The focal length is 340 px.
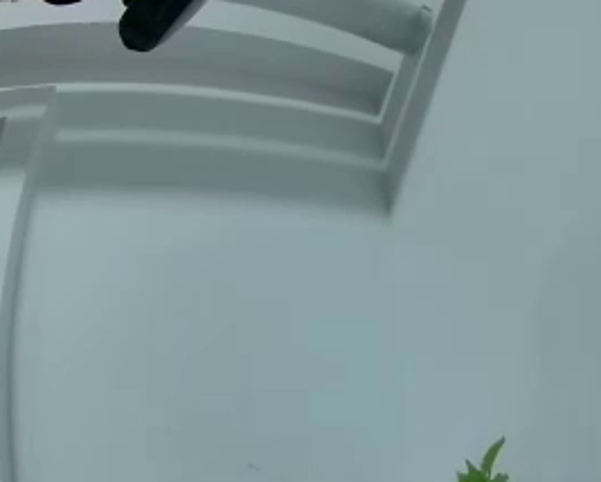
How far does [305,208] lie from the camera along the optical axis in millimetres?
900

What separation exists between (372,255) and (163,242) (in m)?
0.520

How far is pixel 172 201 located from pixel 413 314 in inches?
24.97

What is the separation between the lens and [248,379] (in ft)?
2.277

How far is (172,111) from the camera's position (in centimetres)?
92.5

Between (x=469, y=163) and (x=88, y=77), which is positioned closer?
(x=469, y=163)

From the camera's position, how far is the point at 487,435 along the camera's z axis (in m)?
0.450

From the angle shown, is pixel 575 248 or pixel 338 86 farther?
pixel 338 86

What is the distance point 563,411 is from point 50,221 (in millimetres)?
1063

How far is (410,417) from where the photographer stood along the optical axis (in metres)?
0.685

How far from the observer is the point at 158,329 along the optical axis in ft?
2.281

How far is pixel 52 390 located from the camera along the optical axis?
0.591 metres

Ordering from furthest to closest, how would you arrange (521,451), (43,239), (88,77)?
(88,77), (43,239), (521,451)

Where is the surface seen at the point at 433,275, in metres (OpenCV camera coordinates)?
(0.288, 0.067, 0.704)

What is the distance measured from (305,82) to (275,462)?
106.4 cm

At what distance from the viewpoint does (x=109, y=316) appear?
2.241ft

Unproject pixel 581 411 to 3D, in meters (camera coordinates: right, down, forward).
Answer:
(0.361, 0.194, 0.305)

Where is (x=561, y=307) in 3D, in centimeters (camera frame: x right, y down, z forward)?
(35.6, 7.0, 38.0)

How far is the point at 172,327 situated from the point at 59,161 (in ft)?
1.724

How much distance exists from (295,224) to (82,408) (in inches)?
25.60

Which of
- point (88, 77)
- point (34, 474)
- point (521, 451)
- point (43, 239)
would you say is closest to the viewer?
point (521, 451)

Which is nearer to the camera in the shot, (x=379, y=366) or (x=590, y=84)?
(x=590, y=84)

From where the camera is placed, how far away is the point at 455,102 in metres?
0.704
